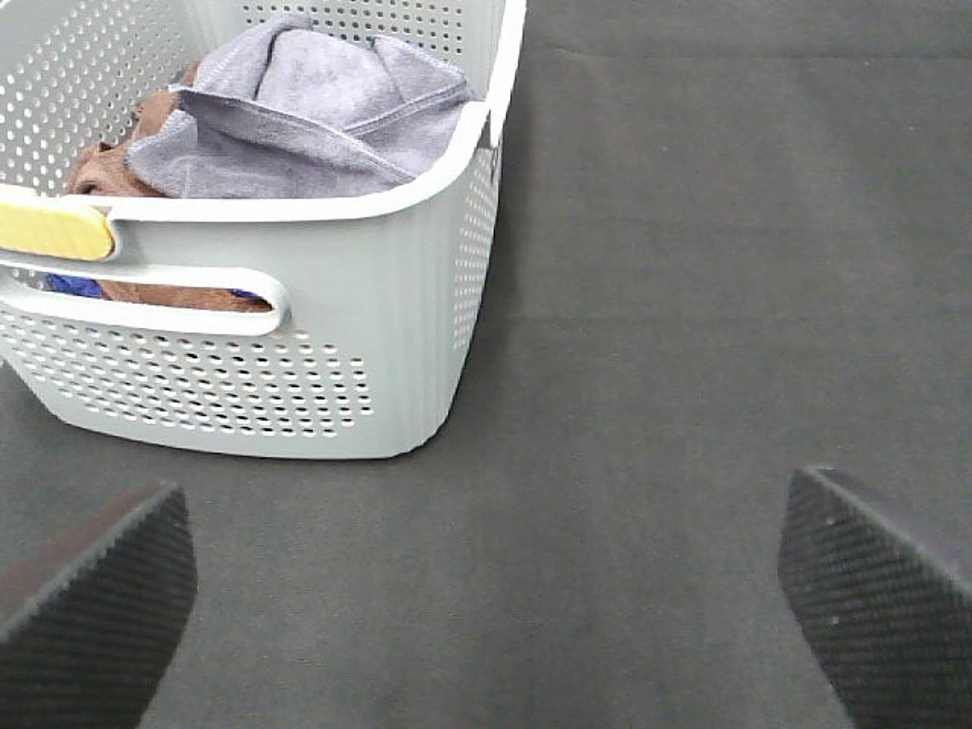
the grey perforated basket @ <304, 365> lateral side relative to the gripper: Left.
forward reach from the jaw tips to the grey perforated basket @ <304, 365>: 201 mm.
